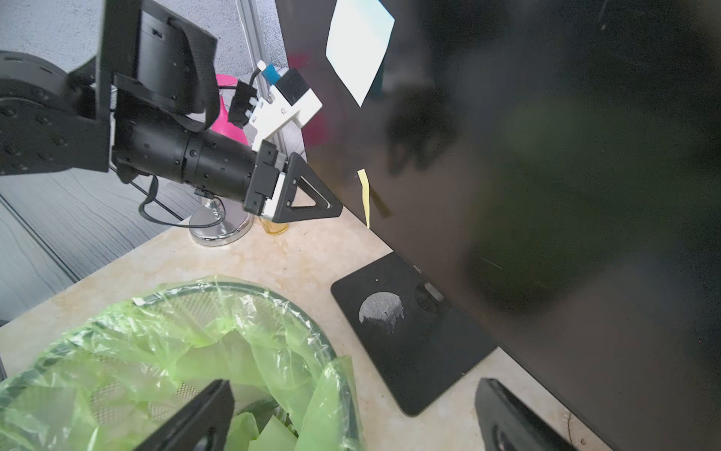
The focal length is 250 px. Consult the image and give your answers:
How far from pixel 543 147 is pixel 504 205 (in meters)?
0.048

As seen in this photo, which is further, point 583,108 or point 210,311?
point 210,311

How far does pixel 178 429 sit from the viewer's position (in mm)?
67

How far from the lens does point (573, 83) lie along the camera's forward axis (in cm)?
13.0

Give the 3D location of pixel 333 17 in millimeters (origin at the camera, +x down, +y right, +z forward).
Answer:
(-203, -23, 251)

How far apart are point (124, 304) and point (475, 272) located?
29.7cm

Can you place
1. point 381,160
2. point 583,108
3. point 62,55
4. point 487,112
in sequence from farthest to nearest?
1. point 62,55
2. point 381,160
3. point 487,112
4. point 583,108

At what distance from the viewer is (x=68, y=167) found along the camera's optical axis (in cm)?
18.2

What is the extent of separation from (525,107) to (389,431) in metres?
0.392

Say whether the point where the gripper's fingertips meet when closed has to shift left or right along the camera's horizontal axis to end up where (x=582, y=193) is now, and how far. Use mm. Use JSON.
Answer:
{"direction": "right", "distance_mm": 128}

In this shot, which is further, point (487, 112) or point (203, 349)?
point (203, 349)

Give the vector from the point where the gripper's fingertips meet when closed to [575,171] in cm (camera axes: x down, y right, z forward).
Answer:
(-8.5, 12.4, 4.8)

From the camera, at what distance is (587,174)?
139mm

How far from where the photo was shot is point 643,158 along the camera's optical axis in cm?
11.8

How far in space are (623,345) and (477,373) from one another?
283 mm

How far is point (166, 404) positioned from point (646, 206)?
14.46 inches

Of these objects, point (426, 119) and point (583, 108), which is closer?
point (583, 108)

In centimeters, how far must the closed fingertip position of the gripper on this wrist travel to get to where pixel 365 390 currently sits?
34.0

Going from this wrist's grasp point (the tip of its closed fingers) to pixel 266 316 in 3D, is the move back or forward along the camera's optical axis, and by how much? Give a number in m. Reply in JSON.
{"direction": "forward", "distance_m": 0.109}

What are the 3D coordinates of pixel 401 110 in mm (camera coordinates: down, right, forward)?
(-110, 43, 237)

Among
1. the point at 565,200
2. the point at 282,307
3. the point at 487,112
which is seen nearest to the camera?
the point at 565,200

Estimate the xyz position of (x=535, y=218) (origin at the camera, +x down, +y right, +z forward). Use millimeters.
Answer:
(-11, 123, 173)

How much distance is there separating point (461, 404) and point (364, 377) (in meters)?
0.147

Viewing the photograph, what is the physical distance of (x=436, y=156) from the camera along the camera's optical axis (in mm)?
228

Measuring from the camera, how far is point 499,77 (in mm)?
160

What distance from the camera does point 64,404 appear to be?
0.170 m

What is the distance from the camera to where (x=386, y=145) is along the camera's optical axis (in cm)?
27.6
